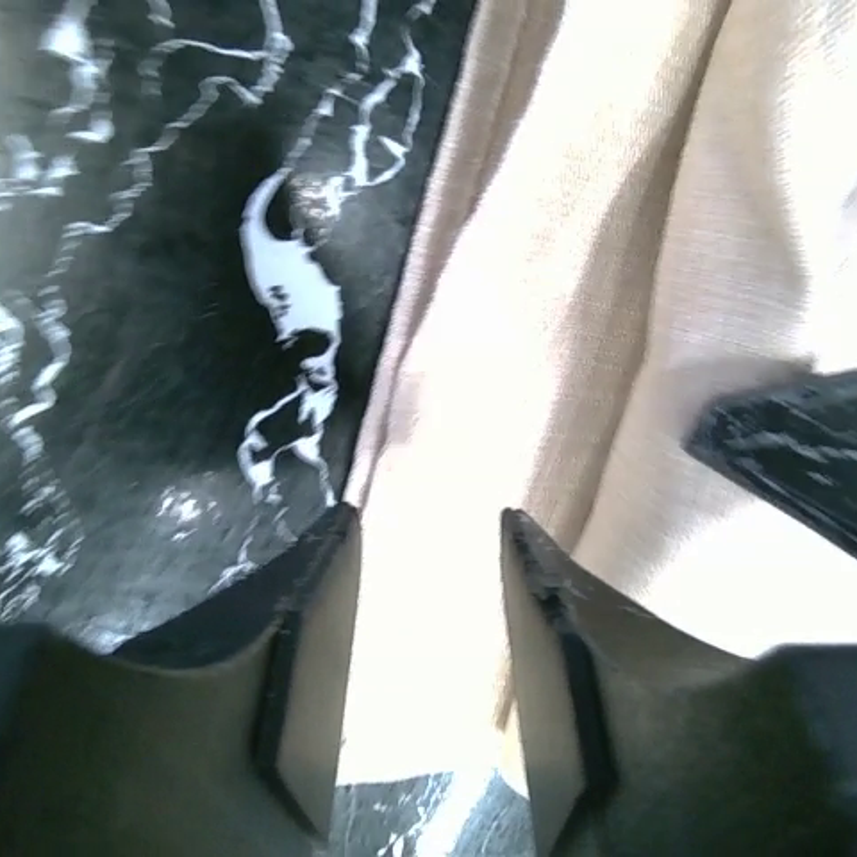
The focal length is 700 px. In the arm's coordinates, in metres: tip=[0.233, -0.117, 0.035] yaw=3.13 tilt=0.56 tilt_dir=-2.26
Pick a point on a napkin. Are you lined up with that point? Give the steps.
Napkin: pixel (656, 232)
Spot straight below the gripper: (395, 468)
Error right in the image ≈ 0.066 m
Error up in the image ≈ 0.055 m
Image right, in the arm's axes = (cos(yaw), sin(yaw)) = (cos(3.13), sin(3.13)) = (-1.000, 0.012)
Image up, in the arm's axes = (-sin(yaw), cos(yaw)) = (-0.012, -1.000)
Move = error right × image right + error up × image up = 0.066 × (-1.000, 0.012) + 0.055 × (-0.012, -1.000) = (-0.067, -0.054) m
Target = tip + move = (0.233, -0.117) + (-0.067, -0.054) = (0.166, -0.171) m
Length of the move = √((-0.067)² + (-0.054)²) = 0.086 m
Lined up (within 0.02 m)? 0.086 ≥ 0.02, so no
